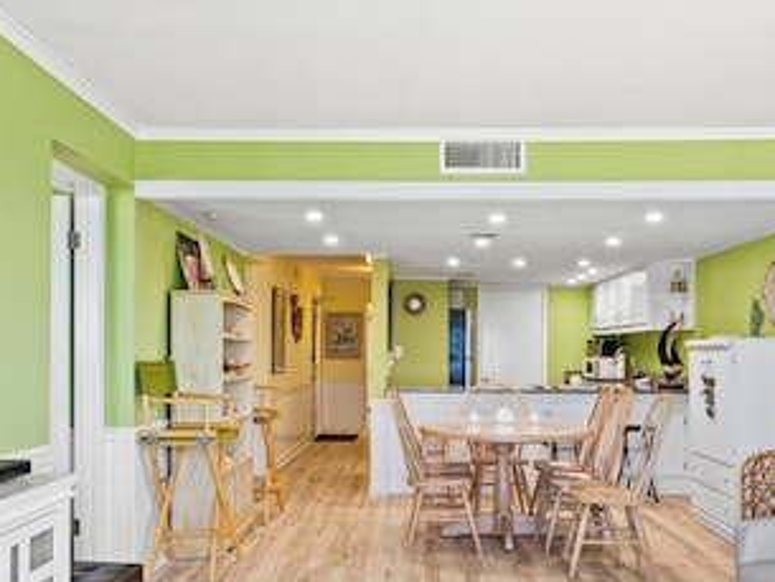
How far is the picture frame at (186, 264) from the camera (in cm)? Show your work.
Edge pixels: (185, 234), (191, 290)
Actual size ≈ 36.7 cm
Size in the image = √((191 - 185)² + (290 - 234)²) = 56 px
Focal length ≈ 790 px
Depth = focal length × actual size / size in the image = 790 × 36.7 / 56 = 517.7 cm
